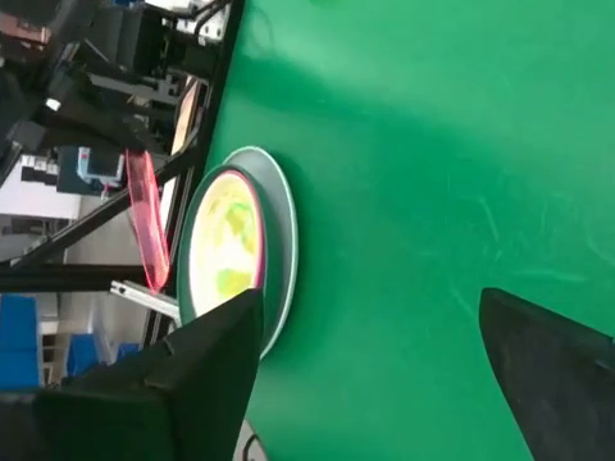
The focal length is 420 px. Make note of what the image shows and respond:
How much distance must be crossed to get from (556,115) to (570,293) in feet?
0.328

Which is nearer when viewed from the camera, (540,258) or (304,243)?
(540,258)

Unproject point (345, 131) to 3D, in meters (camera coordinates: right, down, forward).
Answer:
(0.035, -0.091, 0.382)

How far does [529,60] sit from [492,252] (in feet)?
0.388

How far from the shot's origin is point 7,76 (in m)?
0.297

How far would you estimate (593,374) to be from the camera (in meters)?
0.063

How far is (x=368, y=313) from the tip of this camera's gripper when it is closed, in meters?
0.240

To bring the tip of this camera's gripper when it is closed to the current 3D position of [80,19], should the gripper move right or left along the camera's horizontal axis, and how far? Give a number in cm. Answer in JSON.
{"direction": "left", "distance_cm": 17.7}

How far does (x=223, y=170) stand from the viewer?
1.697ft

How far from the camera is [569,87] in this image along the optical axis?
222 millimetres

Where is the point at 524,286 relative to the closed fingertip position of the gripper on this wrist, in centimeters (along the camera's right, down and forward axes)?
(11.0, 1.3, 12.7)

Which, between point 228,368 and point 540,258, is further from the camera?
point 540,258

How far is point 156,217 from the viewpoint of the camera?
1.228 ft

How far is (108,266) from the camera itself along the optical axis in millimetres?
676

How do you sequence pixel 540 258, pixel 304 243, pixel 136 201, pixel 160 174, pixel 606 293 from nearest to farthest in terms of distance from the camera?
1. pixel 606 293
2. pixel 540 258
3. pixel 136 201
4. pixel 304 243
5. pixel 160 174

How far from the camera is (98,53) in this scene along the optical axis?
1.747ft

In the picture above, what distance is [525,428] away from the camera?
84 millimetres

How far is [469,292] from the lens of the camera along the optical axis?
0.265 metres

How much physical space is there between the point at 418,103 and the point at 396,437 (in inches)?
9.95

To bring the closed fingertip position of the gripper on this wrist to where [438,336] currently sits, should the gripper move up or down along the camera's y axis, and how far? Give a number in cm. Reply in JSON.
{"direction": "down", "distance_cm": 5.4}

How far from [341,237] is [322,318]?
7.9 cm

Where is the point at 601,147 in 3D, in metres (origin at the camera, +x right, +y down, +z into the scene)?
(0.153, -0.043, 0.207)

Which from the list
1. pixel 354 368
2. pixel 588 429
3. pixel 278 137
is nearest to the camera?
pixel 588 429

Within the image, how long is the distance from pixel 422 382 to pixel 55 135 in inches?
13.21

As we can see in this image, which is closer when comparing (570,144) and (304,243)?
(570,144)

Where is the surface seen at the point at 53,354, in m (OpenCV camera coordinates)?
(-2.913, 1.421, 4.889)

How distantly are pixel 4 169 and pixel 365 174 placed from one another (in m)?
0.287
